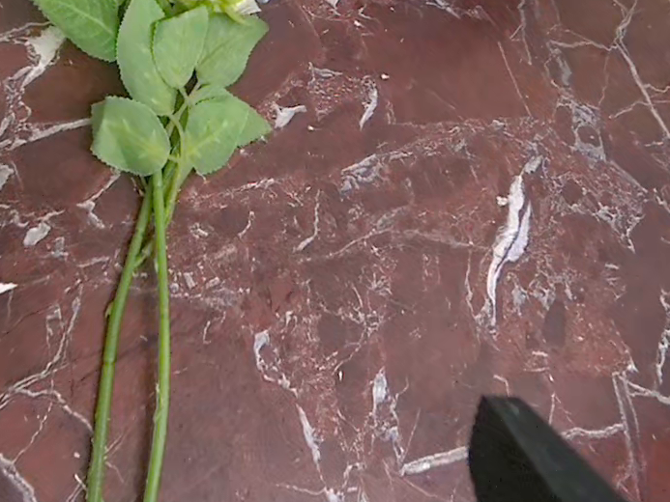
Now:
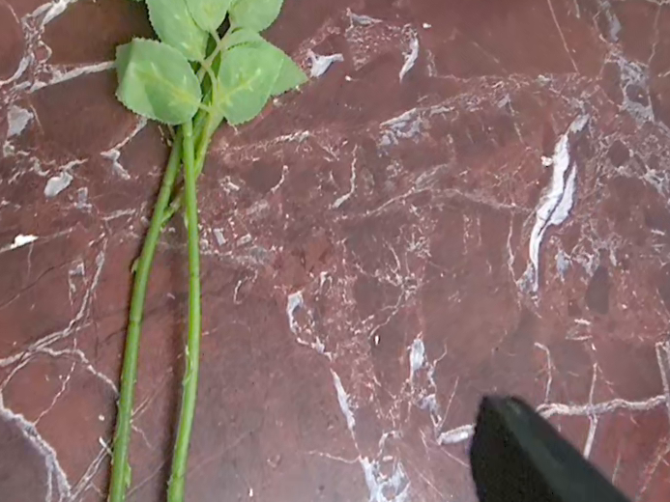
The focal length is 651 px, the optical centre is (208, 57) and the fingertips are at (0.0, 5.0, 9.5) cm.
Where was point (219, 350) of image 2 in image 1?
[189, 388]
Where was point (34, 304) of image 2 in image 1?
[13, 348]
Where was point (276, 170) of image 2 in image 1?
[242, 216]
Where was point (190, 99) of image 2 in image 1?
[160, 152]
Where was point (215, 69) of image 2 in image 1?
[183, 123]
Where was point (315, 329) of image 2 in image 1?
[281, 366]
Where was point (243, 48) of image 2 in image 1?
[210, 103]
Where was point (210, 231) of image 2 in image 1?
[180, 275]
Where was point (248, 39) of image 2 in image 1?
[215, 94]
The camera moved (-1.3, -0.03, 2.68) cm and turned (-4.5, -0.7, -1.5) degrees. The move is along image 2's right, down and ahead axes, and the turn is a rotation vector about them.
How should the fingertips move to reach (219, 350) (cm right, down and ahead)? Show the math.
Match in image 1: (189, 388)
Lens distortion: small
With the camera's turn undone = (189, 388) rotated by (4.5, 0.7, 1.5) degrees = (190, 325)
Disparity in x = 190 - 219 = -29 px
Pixels from centre = 190 - 208 = -18 px
Depth = (focal length * move right - pixels from centre * move ahead) / disparity = (651 * (-1.3) - (-18) * 2.68) / (-29) = (-846.3 - (-48.24)) / (-29) = -798.06 / (-29) = 27.5 cm
Right of the camera ≈ 0.5 cm
Down from the camera ≈ 11.6 cm
Offset = (right, down, depth) - fingertips = (0.5, 11.6, 27.5) - (0.0, 5.0, 9.5) = (0.5, 6.6, 18.0) cm
If I closed now, would that point be between the fingertips? no
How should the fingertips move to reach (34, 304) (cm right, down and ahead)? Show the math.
Match in image 1: (13, 348)
Lens distortion: small, but non-square pixels can throw off triangulation
Depth ≈ 25.4 cm
Right of the camera ≈ -6.8 cm
Down from the camera ≈ 9.0 cm
Offset = (right, down, depth) - fingertips = (-6.8, 9.0, 25.4) - (0.0, 5.0, 9.5) = (-6.8, 4.0, 15.9) cm
If I closed now, would that point be between the fingertips? no
